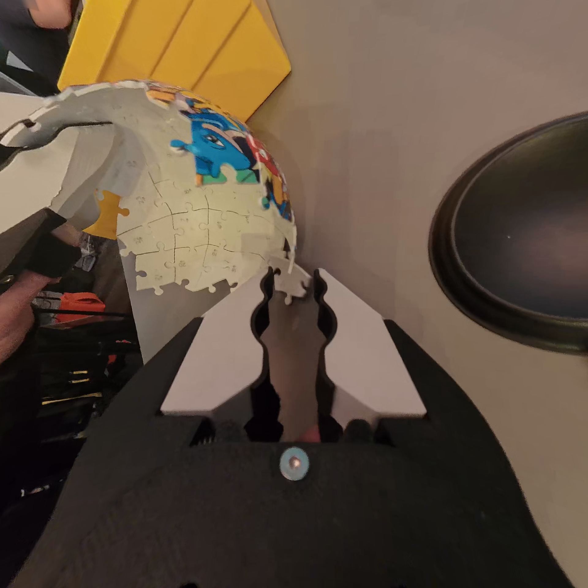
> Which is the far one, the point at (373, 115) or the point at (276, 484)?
The point at (373, 115)
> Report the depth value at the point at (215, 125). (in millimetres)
Around 92 mm
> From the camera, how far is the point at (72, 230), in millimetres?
Around 140 mm
